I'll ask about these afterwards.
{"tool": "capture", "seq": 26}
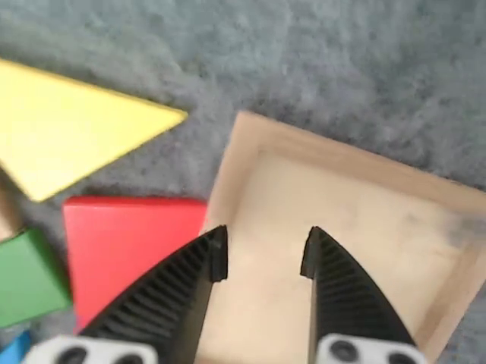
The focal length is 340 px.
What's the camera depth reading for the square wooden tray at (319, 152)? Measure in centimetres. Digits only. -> 13
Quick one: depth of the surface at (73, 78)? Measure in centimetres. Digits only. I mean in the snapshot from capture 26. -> 13
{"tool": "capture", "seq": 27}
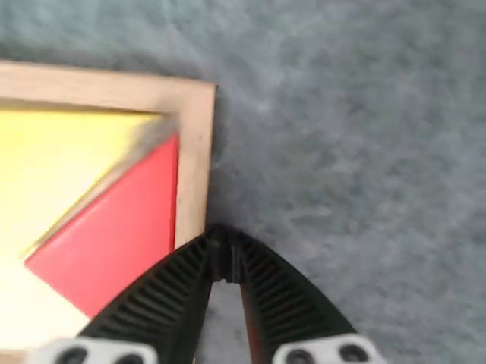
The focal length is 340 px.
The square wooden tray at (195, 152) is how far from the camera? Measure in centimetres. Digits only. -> 10
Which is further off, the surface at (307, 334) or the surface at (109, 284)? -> surface at (109, 284)
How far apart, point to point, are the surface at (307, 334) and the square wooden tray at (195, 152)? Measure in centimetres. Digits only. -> 6
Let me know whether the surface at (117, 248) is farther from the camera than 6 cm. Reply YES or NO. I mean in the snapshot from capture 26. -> YES
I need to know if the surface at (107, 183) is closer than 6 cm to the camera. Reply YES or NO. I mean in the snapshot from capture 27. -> NO
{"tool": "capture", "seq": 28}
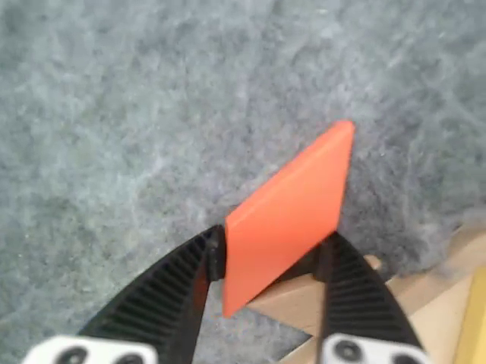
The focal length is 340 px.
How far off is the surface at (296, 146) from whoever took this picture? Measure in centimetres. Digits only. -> 11
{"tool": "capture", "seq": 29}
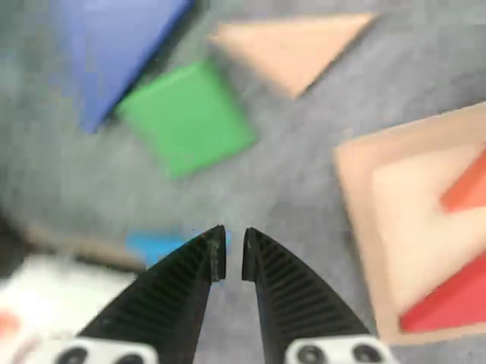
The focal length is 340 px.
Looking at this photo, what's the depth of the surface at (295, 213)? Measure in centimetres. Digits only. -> 15
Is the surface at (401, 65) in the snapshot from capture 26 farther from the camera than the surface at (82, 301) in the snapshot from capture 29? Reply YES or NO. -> NO
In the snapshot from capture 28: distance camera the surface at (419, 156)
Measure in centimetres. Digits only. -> 11
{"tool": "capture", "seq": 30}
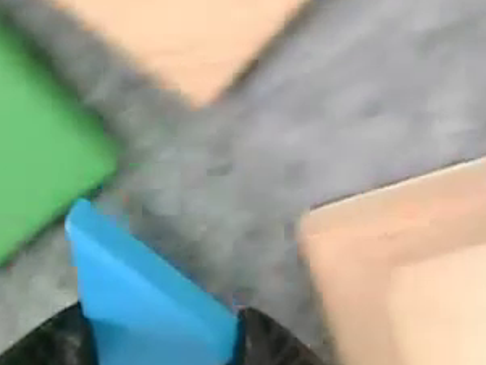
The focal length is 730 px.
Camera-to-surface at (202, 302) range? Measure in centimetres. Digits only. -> 11
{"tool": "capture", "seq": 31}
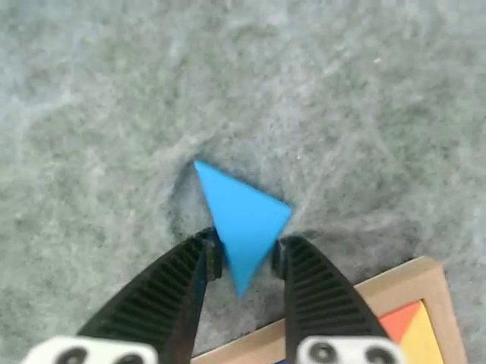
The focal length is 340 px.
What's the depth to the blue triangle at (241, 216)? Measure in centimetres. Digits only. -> 11
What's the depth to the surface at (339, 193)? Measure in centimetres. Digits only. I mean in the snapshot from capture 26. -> 14
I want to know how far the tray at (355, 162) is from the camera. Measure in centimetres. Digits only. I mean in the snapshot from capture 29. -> 13
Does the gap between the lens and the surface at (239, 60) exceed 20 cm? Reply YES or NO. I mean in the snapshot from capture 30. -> NO
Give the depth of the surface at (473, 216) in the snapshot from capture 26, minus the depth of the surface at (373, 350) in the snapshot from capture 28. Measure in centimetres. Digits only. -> 7
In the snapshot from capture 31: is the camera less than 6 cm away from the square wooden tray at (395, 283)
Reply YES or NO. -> NO
